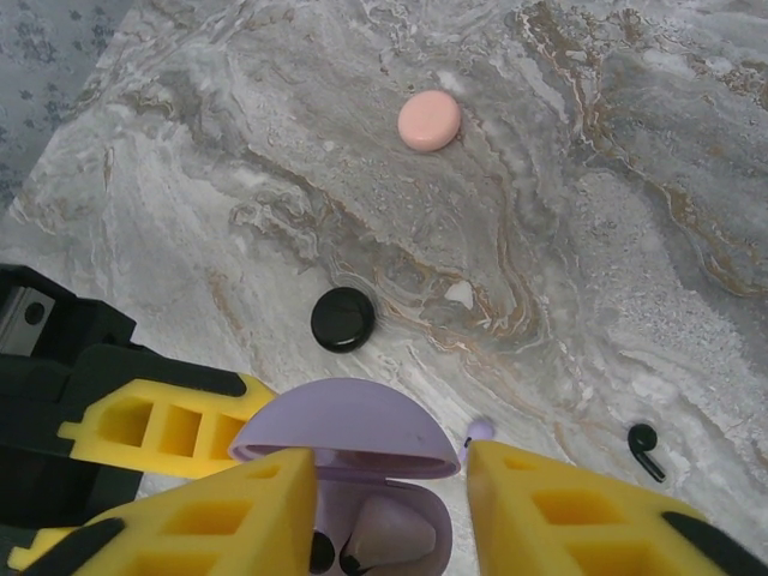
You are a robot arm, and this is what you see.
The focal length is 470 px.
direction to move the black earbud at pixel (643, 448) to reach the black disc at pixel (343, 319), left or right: left
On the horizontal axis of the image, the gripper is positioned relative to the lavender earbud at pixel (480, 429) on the left.
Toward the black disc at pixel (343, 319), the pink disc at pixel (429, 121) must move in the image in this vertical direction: down.
